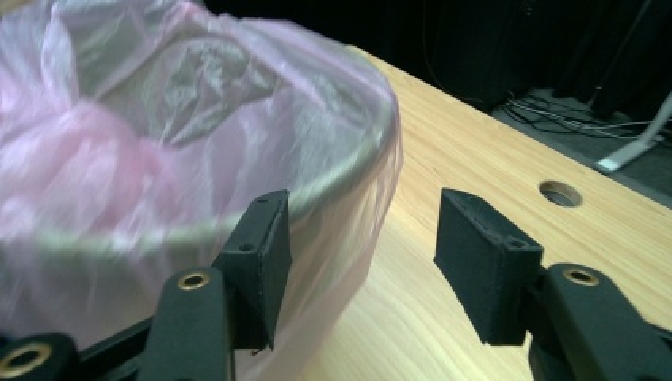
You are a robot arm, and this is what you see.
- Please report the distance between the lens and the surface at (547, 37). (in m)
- 1.733 m
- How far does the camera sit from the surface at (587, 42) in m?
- 1.801 m
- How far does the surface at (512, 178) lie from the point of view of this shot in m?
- 0.446 m
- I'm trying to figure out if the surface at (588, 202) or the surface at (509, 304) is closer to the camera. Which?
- The surface at (509, 304)
